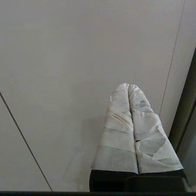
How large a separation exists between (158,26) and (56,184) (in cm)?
75.5

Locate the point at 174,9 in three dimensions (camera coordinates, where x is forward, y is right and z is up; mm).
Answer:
(411, 180, 210)

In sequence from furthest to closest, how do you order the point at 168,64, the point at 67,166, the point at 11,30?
the point at 67,166, the point at 168,64, the point at 11,30

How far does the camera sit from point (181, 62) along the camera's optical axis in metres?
0.517

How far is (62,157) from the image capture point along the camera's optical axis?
0.685 meters

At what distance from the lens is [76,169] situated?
0.766m

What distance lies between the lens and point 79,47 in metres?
0.424

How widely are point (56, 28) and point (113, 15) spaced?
12.7cm

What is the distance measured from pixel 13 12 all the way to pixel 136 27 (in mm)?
261

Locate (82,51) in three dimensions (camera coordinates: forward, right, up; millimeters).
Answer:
(431, -37, 111)

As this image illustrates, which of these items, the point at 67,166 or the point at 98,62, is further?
the point at 67,166

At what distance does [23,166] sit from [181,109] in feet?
2.011

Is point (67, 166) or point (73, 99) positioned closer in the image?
point (73, 99)

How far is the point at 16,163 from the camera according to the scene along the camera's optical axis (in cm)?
64.8

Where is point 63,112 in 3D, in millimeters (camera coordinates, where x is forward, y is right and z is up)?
(541, -102, -43)

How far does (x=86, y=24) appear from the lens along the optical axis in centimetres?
39.3

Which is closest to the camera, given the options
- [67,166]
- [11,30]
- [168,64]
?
[11,30]

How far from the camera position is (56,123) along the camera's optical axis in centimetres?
56.4

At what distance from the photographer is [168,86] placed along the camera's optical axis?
0.566m

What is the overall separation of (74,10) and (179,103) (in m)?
0.481

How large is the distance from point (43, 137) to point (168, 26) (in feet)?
1.620

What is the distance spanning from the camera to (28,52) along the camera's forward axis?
40.6cm

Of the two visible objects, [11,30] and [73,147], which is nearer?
[11,30]
